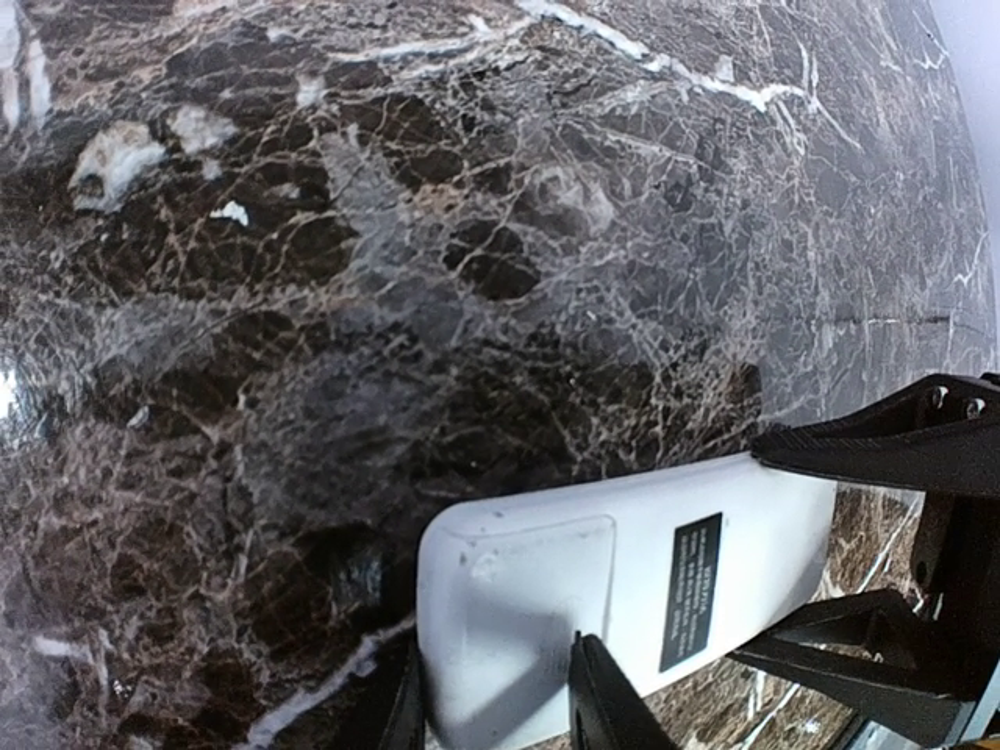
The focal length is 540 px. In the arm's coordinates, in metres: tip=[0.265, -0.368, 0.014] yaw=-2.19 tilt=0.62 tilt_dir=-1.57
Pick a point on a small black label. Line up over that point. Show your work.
Small black label: at (696, 539)
Spot straight below the gripper: (499, 661)
Error right in the image: about 0.042 m
Error up in the image: about 0.018 m
Image right, in the arm's axes = (cos(yaw), sin(yaw)) = (cos(-2.19), sin(-2.19)) = (-0.580, -0.814)
Image up, in the arm's axes = (-sin(yaw), cos(yaw)) = (0.814, -0.580)
Move = error right * image right + error up * image up = 0.042 * (-0.580, -0.814) + 0.018 * (0.814, -0.580) = (-0.010, -0.045) m
Goal = tip + move = (0.265, -0.368) + (-0.010, -0.045) = (0.255, -0.413) m
Length of the move = sqrt((-0.010)^2 + (-0.045)^2) = 0.046 m
Lined up to begin with (within 0.02 m)? 0.046 >= 0.02, so no
